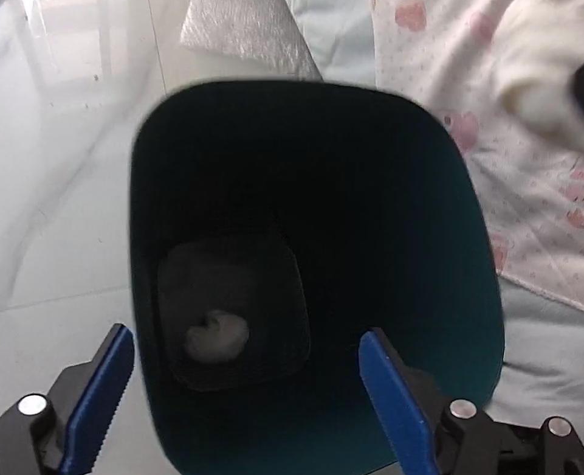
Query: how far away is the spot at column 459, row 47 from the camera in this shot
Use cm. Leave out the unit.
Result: 21.4
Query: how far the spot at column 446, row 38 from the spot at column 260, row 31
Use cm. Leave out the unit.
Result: 45.5
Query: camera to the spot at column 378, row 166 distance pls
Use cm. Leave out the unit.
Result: 30.0
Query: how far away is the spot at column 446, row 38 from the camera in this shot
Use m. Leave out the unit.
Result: 0.221
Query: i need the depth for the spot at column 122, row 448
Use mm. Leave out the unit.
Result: 353
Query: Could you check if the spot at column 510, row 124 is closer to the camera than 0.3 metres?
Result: Yep.
